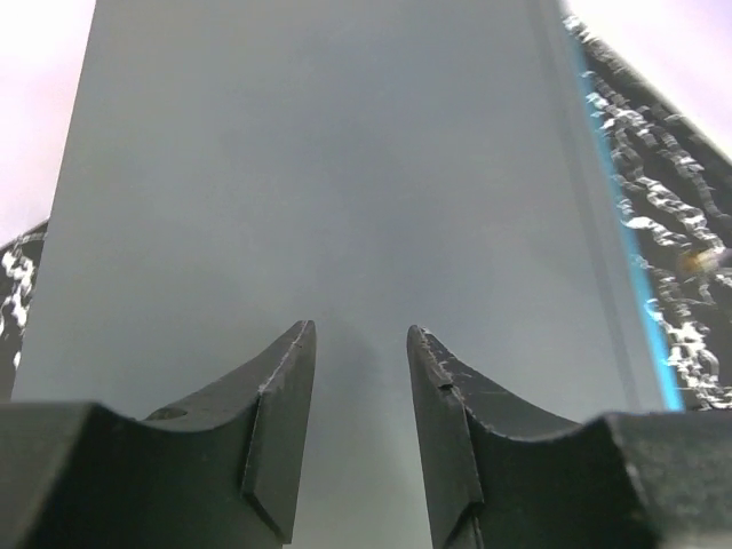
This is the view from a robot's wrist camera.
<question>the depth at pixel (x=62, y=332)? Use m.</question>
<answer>0.197m</answer>
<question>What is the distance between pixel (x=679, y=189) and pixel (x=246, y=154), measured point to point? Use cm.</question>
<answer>61.7cm</answer>
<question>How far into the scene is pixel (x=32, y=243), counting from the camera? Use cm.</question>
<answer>53.7cm</answer>
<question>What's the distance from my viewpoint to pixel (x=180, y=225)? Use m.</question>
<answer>0.218m</answer>
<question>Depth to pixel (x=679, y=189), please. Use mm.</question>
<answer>603mm</answer>
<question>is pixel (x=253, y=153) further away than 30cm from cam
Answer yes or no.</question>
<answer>No</answer>
